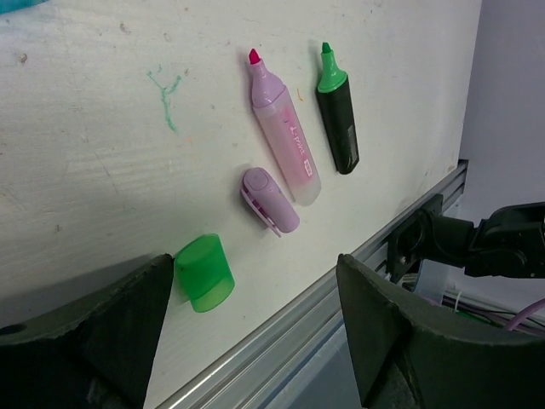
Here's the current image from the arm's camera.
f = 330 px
please estimate depth for the bench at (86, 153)
Answer:
Approx. 120 millimetres
The black highlighter at (338, 128) from the pastel highlighter at (283, 136), distance?
Answer:
Approx. 63 millimetres
camera to the pastel highlighter at (283, 136) distance pls
Answer:
Approx. 188 millimetres
Give me the longest visible dimension of the black highlighter at (338, 128).
Answer:
Approx. 98 millimetres
Give me the range from the camera to the black highlighter at (338, 128).
Answer:
Approx. 235 millimetres
